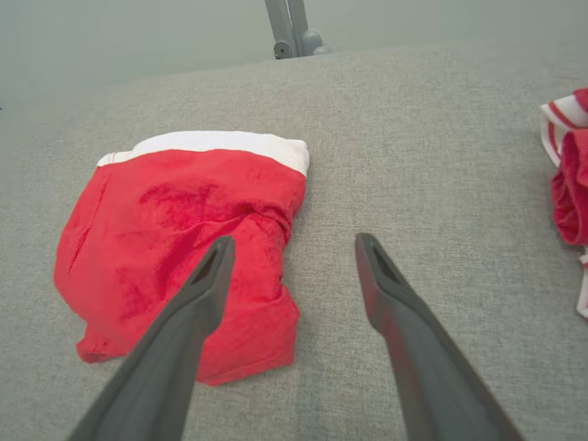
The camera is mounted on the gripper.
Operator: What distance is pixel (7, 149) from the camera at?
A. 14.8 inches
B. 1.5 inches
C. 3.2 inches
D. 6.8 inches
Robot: A
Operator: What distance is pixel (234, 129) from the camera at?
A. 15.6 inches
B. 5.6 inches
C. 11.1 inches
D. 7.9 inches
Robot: C
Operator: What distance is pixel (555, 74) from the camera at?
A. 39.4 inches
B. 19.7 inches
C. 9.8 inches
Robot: C
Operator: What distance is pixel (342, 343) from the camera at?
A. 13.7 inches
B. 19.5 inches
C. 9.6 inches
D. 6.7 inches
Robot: D
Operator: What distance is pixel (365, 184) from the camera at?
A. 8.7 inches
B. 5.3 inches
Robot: A
